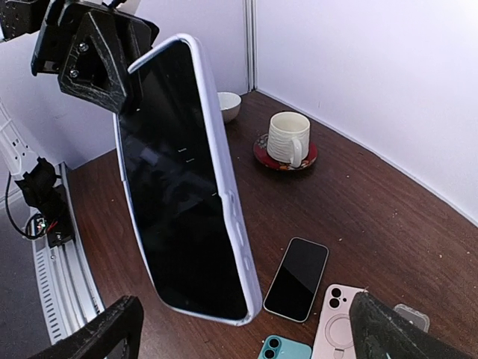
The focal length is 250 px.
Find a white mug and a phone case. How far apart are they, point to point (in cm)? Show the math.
White mug: at (289, 129), depth: about 58.0 cm
Phone case: at (289, 349), depth: about 29.9 cm
Gap in the image plane: about 36.0 cm
Depth gap = 58.0 - 29.9 = 28.1 cm
Distance = sqrt(gap in the image plane^2 + depth gap^2) = sqrt(36.0^2 + 28.1^2) = 45.7 cm
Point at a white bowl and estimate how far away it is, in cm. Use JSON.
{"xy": [229, 101], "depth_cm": 72.6}
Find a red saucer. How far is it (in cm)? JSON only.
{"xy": [261, 155], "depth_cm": 59.9}
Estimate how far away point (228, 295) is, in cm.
11.0
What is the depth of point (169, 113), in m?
0.116
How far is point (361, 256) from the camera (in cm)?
40.8
